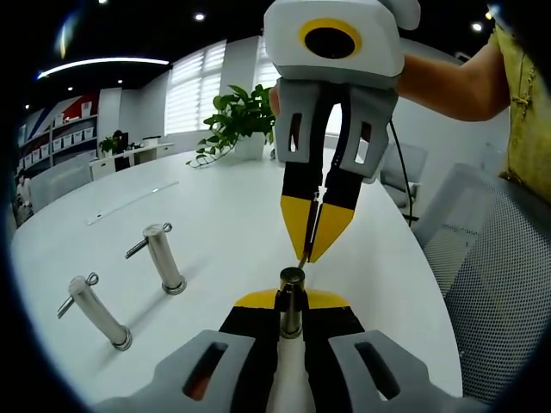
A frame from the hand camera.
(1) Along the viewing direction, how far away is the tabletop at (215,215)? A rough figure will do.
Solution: 28 cm.
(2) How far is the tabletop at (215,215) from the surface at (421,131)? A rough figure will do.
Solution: It comes to 242 cm.
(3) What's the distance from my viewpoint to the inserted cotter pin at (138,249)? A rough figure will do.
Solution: Close to 10 cm.
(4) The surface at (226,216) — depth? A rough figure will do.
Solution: Its depth is about 28 cm.
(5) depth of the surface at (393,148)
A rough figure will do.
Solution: 158 cm from the camera.
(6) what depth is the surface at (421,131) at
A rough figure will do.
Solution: I'd say 164 cm.
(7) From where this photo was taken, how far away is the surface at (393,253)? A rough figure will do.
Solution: It's roughly 21 cm from the lens.
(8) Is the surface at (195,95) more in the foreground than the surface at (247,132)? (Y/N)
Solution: N.
